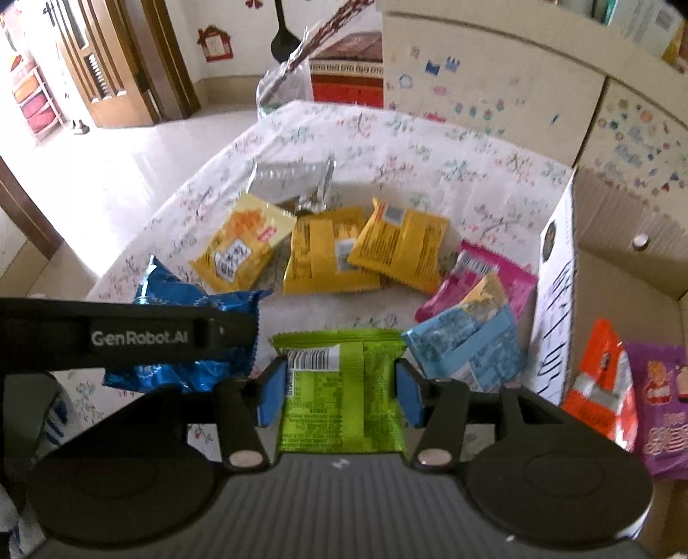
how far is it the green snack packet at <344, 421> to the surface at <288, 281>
It's about 12.6 centimeters.
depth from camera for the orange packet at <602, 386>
Maybe 11.7 centimeters.
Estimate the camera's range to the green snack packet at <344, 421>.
It's 12.0 centimeters away.
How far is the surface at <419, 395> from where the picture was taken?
9.2 centimeters, roughly.
